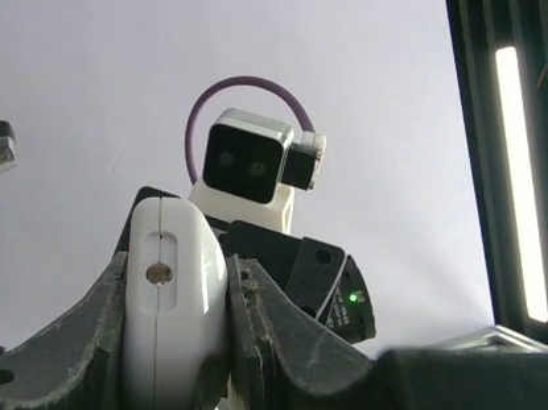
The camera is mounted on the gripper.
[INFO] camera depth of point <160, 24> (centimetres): 84
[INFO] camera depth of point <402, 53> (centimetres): 98
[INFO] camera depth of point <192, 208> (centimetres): 12
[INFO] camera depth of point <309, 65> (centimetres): 92
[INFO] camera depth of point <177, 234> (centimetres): 12
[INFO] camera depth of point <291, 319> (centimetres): 10
